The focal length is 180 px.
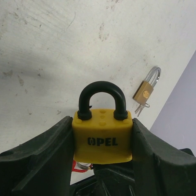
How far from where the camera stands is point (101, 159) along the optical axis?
129 millimetres

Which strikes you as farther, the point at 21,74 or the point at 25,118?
the point at 25,118

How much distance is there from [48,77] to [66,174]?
128 millimetres

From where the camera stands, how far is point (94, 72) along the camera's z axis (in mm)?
266

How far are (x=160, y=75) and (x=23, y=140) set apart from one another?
0.386 meters

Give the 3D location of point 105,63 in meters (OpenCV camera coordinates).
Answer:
(0.013, -0.053, 0.276)

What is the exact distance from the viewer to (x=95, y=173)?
0.488 ft

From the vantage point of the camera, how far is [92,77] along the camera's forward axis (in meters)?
0.269

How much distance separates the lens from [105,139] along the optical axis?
122mm

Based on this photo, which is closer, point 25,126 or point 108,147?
point 108,147

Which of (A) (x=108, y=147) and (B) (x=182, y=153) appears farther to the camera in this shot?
(A) (x=108, y=147)

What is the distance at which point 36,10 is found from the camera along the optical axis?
0.534 feet

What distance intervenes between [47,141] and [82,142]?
1.48 inches

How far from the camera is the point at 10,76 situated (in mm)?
175

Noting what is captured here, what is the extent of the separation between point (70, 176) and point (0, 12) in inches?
5.37

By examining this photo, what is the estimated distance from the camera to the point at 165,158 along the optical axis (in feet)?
0.209

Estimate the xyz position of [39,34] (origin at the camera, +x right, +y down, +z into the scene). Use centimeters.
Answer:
(-5.7, -6.1, 17.6)
